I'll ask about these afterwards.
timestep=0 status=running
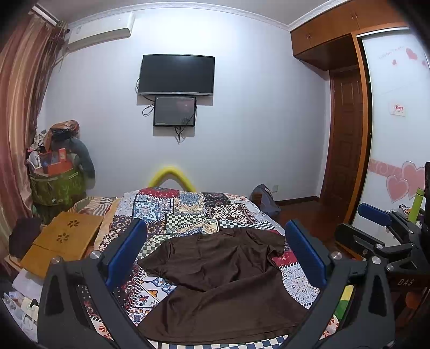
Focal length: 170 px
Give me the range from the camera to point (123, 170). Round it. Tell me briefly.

The camera is 1.5 metres from point (123, 170).

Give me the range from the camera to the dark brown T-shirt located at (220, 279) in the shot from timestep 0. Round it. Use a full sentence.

The camera is 0.4 metres from the dark brown T-shirt located at (220, 279) in the shot from timestep 0.

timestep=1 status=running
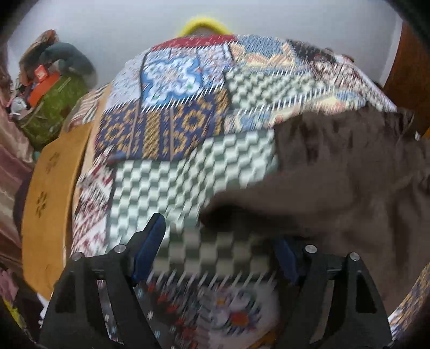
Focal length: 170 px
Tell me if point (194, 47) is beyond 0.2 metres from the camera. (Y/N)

Y

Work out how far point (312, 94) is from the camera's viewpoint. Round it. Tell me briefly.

I'd say 0.2 metres.

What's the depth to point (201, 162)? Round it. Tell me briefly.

Close to 0.2 metres.

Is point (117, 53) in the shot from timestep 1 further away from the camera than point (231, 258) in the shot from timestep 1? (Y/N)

Y

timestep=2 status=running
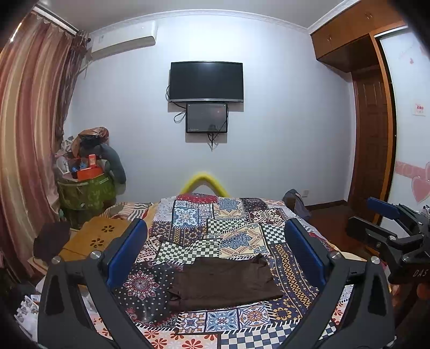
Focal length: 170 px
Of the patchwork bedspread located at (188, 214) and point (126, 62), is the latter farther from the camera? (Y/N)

Y

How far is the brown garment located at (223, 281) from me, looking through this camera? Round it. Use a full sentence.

The camera is 0.4 metres from the brown garment located at (223, 281).

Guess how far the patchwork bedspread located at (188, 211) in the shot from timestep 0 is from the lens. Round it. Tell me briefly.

Maybe 0.8 metres.

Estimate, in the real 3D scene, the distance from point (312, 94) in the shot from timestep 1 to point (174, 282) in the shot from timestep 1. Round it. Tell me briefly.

About 0.3 metres apart.

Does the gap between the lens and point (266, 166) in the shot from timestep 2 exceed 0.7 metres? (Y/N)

Y

